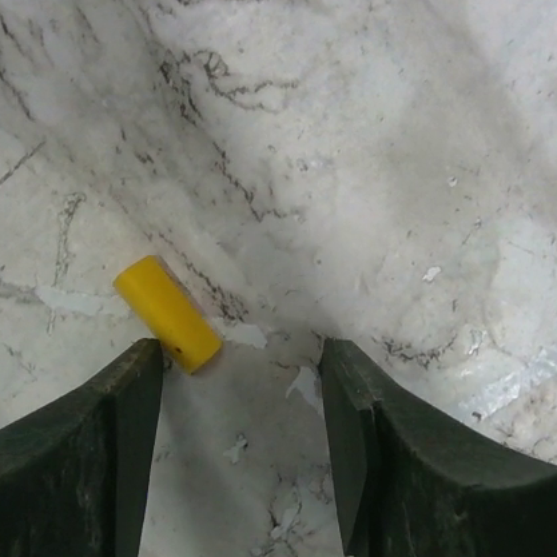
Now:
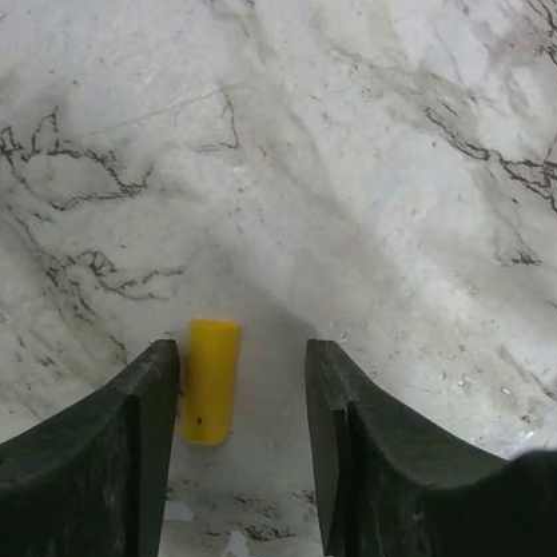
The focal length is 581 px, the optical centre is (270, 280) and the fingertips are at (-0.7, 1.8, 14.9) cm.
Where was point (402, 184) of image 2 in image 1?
[543, 26]
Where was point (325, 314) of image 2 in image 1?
[436, 152]
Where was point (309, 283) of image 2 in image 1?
[425, 117]
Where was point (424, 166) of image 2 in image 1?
out of view
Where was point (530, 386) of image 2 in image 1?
out of view
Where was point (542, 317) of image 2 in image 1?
out of view
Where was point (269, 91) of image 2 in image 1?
out of view
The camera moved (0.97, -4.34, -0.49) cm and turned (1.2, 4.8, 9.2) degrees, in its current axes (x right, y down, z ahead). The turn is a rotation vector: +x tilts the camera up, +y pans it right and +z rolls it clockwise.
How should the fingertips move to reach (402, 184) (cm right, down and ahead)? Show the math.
In image 1: (543, 26)
Lens distortion: small
Without the rotation = (543, 26) rotated by (-1.2, -4.8, -9.2) degrees = (443, 13)
Parallax in y = 13 − 184 = -171 px
Pixels from centre = 13 − 280 = -267 px
Depth = (focal length × move down − pixels from centre × move ahead) / parallax = (581 × (-4.34) − (-267) × (-0.49)) / (-171) = (-2521.54 − 130.83) / (-171) = -2652.37 / (-171) = 15.5 cm
Right of the camera = (x − centre x) × depth / focal length = (402 − 270) × 15.5 / 581 = 3.5 cm
Down from the camera = (y − centre y) × depth / focal length = (184 − 280) × 15.5 / 581 = -2.6 cm
From the fingertips = (right, down, depth) − fingertips = (3.5, -2.6, 15.5) − (-0.7, 1.8, 14.9) = (4.2, -4.4, 0.6) cm
Would the fingertips close on that exact spot? no
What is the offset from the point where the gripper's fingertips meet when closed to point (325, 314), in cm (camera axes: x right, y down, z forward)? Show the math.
In image 1: (436, 152)
Lens distortion: small
Without the rotation = (436, 152) rotated by (-1.2, -4.8, -9.2) degrees = (363, 146)
Parallax in y = 146 − 314 = -168 px
Pixels from centre = 146 − 280 = -134 px
Depth = (focal length × move down − pixels from centre × move ahead) / parallax = (581 × (-4.34) − (-134) × (-0.49)) / (-168) = (-2521.54 − 65.66) / (-168) = -2587.2 / (-168) = 15.4 cm
Right of the camera = (x − centre x) × depth / focal length = (325 − 270) × 15.4 / 581 = 1.5 cm
Down from the camera = (y − centre y) × depth / focal length = (314 − 280) × 15.4 / 581 = 0.9 cm
From the fingertips = (right, down, depth) − fingertips = (1.5, 0.9, 15.4) − (-0.7, 1.8, 14.9) = (2.2, -0.9, 0.5) cm
Would the fingertips close on that exact spot? maybe
